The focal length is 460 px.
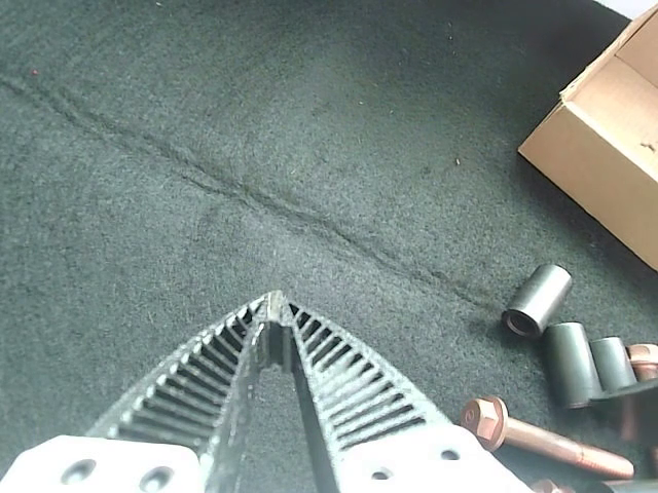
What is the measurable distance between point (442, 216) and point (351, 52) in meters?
0.156

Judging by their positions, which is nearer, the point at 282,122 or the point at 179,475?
the point at 179,475

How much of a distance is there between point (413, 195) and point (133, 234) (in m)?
0.174

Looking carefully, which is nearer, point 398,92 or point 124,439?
point 124,439

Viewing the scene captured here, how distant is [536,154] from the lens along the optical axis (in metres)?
0.332

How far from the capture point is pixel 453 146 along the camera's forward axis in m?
0.334

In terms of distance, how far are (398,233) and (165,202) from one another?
0.143 m

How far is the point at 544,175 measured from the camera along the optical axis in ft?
1.108

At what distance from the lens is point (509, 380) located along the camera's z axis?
25.8 centimetres

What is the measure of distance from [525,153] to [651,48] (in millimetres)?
169

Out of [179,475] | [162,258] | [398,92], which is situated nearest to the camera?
[179,475]

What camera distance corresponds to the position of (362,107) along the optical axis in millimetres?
337

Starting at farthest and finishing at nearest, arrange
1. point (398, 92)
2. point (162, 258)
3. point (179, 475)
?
point (398, 92)
point (162, 258)
point (179, 475)

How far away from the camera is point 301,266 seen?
27.2 centimetres

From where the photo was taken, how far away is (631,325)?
0.285 meters

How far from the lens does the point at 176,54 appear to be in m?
0.328

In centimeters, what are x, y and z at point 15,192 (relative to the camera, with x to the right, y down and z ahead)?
(-17.6, -2.8, 26.2)

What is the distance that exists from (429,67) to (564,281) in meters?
0.201

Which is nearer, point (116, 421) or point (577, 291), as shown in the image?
point (116, 421)

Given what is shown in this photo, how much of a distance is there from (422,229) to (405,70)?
0.478 ft

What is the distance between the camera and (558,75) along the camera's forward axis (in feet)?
1.340

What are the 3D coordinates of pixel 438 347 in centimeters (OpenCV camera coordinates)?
(6.2, 5.9, 26.1)

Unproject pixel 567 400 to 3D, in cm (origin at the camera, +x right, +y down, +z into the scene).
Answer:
(12.8, 8.5, 25.0)
